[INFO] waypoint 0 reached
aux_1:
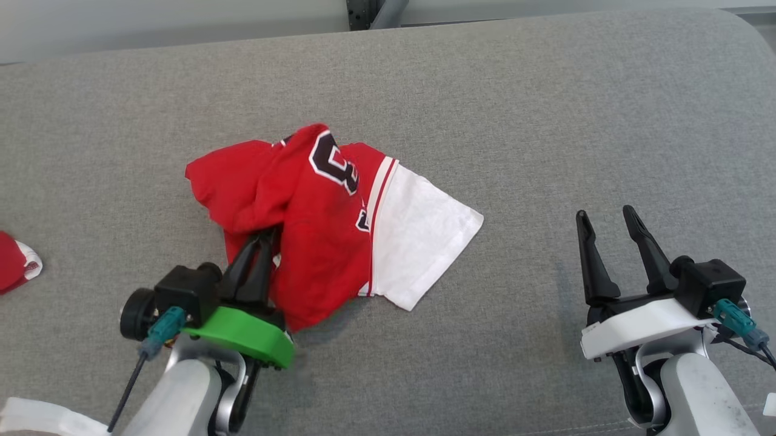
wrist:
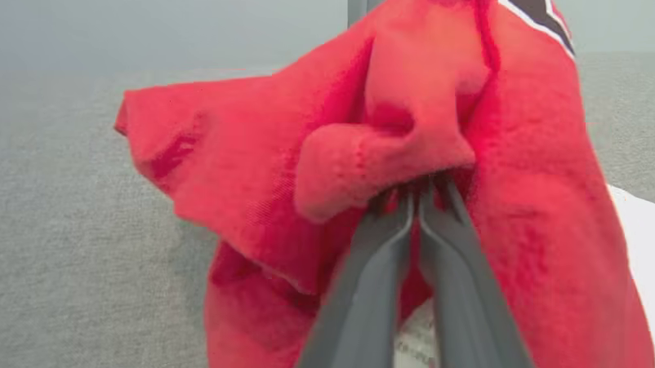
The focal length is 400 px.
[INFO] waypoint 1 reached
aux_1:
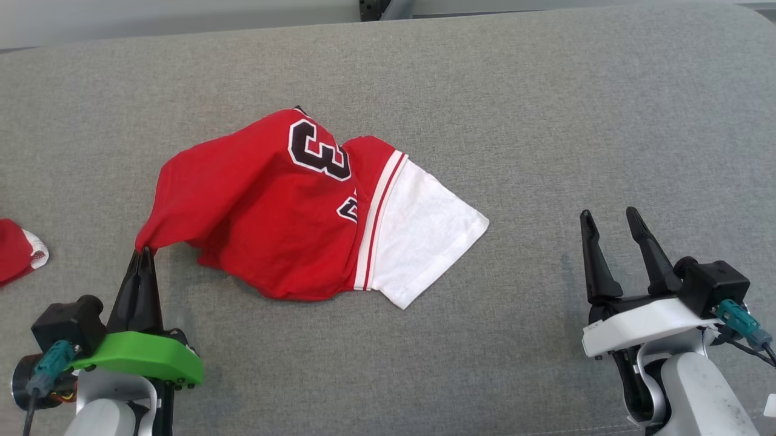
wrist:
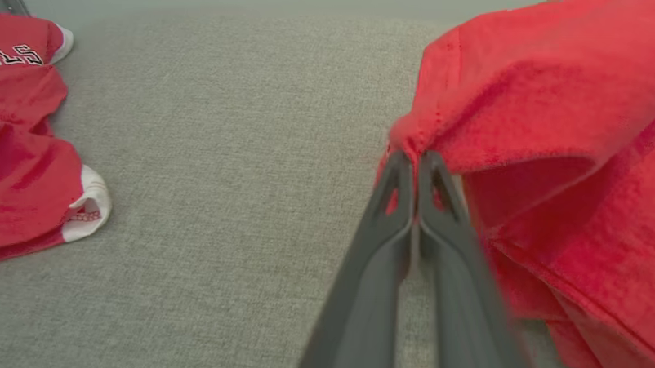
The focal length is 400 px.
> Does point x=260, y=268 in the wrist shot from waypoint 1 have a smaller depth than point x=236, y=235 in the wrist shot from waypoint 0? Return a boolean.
false
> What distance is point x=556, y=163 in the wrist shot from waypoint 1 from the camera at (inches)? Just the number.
4.1
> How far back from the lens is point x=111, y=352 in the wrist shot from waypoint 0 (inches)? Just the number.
7.2
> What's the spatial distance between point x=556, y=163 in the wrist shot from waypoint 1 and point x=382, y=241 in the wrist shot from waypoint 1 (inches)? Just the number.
2.5
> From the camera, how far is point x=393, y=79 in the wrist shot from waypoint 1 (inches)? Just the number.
11.3
